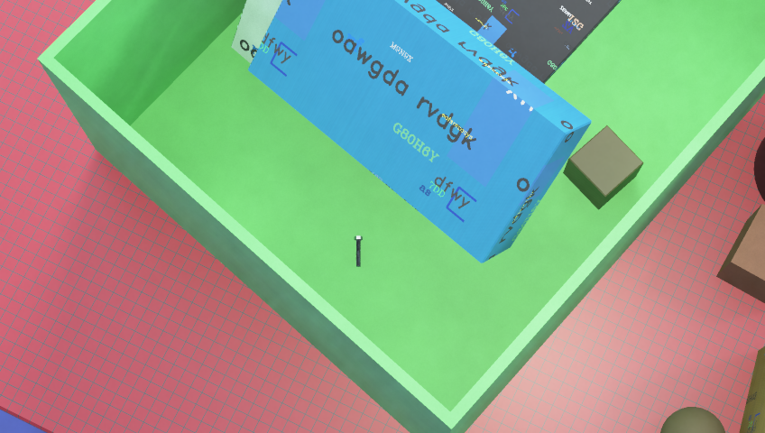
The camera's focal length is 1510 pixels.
farther object (the box at (x=424, y=110) | the block at (x=603, y=167)) = The block.
pixel (x=287, y=218) depth estimate = 38.2 inches.
pixel (x=213, y=150) distance from viewpoint = 38.7 inches.
Distance (pixel (x=321, y=67), the box at (x=424, y=110)) = 2.7 inches.
pixel (x=530, y=45) distance from viewpoint = 33.3 inches.
measured depth of pixel (x=631, y=104) = 39.0 inches.
